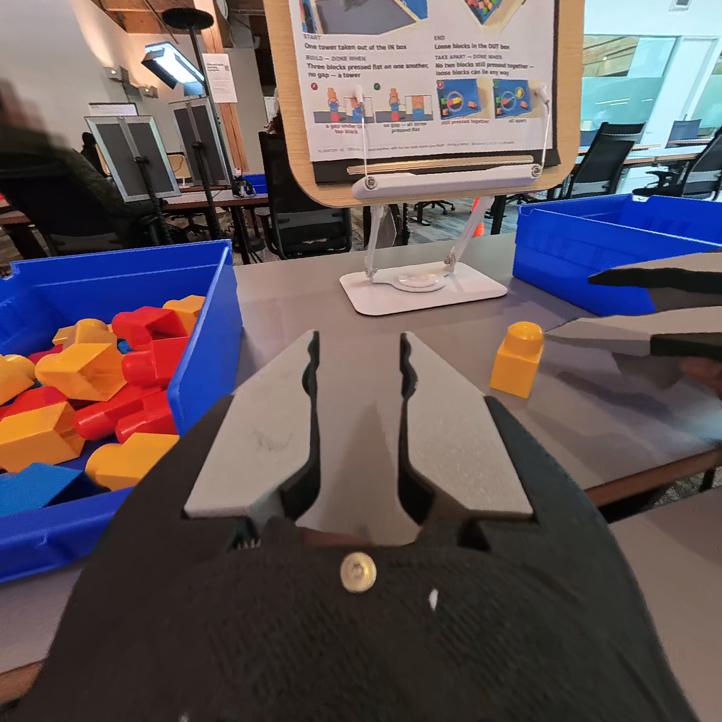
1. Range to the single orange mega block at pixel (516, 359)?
10 in
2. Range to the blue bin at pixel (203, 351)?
7 in
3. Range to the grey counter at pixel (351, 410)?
10 in
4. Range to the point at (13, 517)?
5 in
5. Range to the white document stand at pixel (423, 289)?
17 in
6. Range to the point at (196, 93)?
86 in
